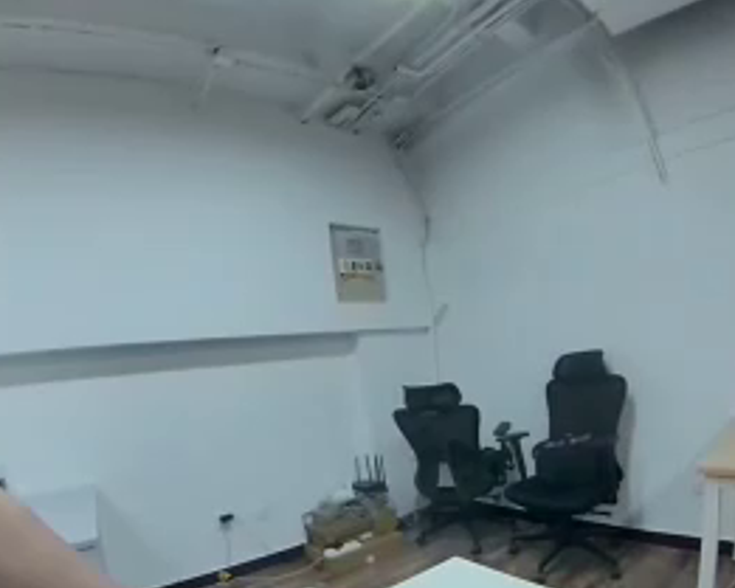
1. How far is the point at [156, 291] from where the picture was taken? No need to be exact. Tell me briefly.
Close to 7 ft.
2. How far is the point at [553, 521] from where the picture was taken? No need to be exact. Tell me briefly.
Close to 8 ft.
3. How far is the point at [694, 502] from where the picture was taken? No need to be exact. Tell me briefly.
Close to 6 ft.
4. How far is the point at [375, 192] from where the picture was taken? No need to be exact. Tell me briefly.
Close to 11 ft.
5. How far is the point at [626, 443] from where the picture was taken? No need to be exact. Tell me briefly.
Close to 7 ft.
